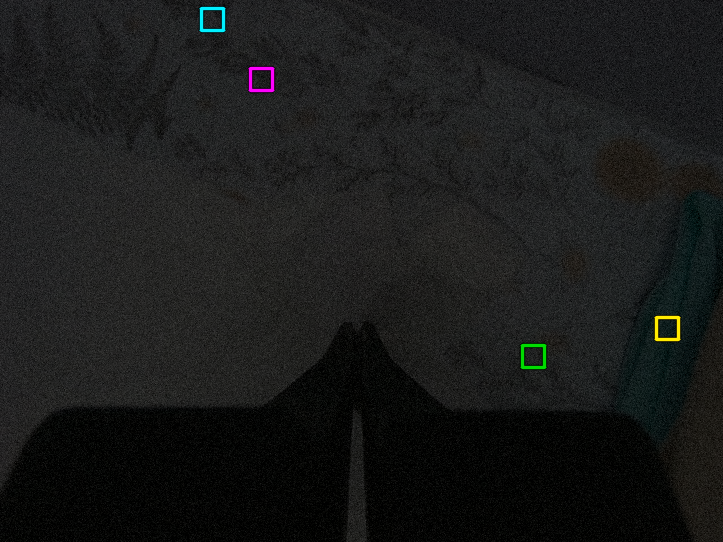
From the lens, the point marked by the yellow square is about 8.9 inches away.
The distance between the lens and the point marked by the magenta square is 10.6 inches.
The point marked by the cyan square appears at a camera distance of 10.9 inches.
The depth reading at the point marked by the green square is 9.5 inches.
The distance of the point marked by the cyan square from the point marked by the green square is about 11.0 inches.
